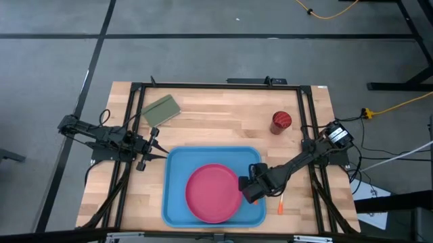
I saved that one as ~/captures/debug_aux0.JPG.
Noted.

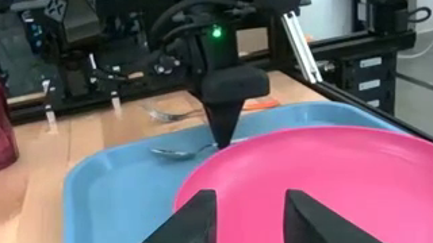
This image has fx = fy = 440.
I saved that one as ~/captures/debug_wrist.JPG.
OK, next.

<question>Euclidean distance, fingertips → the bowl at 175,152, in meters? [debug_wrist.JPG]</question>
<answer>0.420m.</answer>
